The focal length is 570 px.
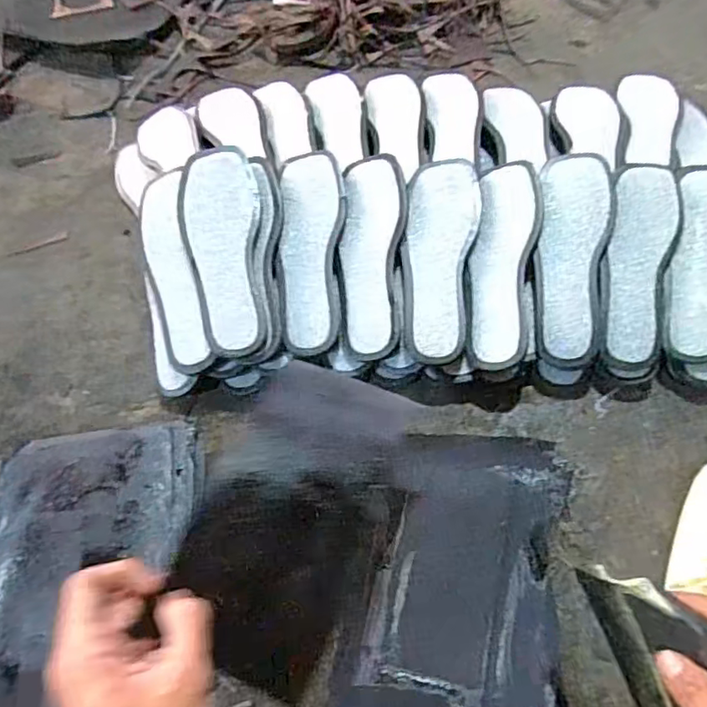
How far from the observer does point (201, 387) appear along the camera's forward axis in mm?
630

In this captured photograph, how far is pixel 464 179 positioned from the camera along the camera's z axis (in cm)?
64.9

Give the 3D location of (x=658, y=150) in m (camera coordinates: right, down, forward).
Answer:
(0.376, -0.250, 0.707)

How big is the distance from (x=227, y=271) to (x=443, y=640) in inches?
16.19

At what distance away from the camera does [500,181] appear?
63.7cm

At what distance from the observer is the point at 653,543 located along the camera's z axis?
0.554 meters

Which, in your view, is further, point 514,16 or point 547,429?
point 514,16

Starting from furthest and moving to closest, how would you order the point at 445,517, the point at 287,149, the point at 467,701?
the point at 287,149 → the point at 445,517 → the point at 467,701

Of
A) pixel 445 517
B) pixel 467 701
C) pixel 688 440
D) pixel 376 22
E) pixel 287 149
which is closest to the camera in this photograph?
pixel 467 701

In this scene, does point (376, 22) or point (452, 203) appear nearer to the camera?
point (452, 203)

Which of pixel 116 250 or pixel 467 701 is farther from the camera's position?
pixel 116 250

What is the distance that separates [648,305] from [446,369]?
0.722 ft

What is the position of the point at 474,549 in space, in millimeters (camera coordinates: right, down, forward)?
(112, 181, 529)

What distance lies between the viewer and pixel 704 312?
60.4cm

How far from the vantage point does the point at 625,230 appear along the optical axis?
0.621m

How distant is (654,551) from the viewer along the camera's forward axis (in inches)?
21.61

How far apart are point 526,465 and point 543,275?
20.3 centimetres

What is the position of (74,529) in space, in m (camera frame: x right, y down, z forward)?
(-0.269, 0.170, 0.552)

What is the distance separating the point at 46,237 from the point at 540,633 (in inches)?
29.29

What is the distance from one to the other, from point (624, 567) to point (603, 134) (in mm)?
513

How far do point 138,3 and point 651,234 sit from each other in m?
0.885

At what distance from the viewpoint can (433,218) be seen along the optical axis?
637 mm

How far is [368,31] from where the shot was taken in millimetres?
900
